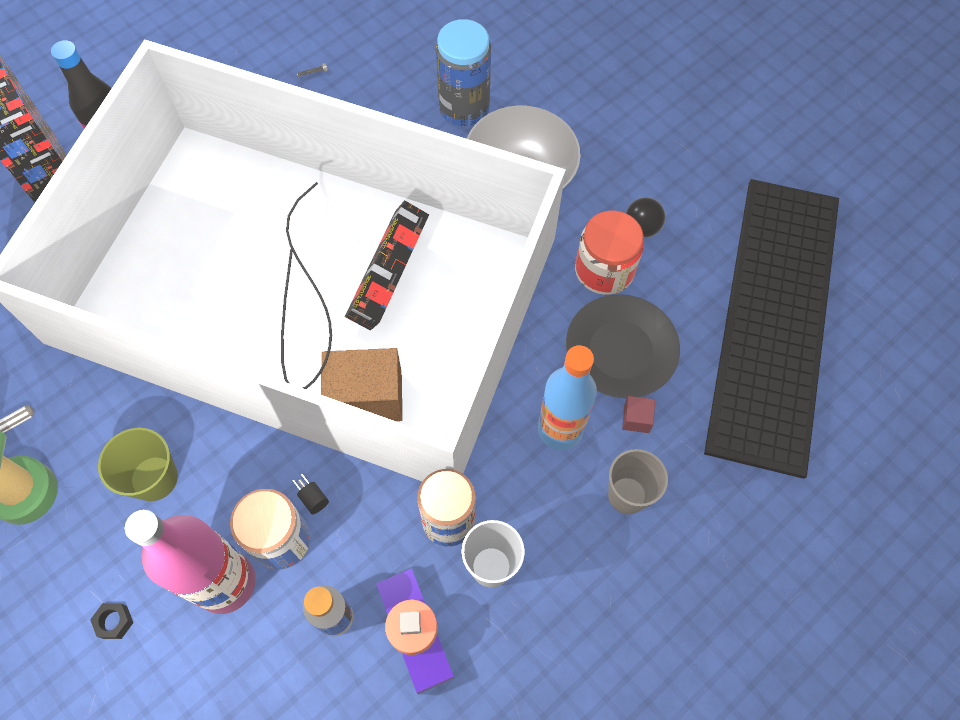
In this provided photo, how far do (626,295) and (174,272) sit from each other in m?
0.63

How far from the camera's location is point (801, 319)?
122.9cm

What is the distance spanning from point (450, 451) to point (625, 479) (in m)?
0.28

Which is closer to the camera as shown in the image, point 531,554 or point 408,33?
point 531,554

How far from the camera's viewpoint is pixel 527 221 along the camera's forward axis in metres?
1.26

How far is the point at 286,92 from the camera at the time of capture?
118.8 cm

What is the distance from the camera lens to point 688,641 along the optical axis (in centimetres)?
107.6

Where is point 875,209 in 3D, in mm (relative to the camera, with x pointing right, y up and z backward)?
(580, 221, -1321)

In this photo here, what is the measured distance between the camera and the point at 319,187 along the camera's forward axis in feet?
4.34

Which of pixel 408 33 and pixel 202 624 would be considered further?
pixel 408 33

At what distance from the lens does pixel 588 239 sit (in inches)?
46.70

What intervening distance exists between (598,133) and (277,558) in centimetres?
78.1

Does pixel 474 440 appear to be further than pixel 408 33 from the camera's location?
No

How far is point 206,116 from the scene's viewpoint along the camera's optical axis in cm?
131.5

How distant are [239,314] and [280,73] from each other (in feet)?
1.39

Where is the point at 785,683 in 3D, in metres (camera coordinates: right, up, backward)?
(0.359, -0.380, -1.058)

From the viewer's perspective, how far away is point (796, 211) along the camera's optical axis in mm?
1298
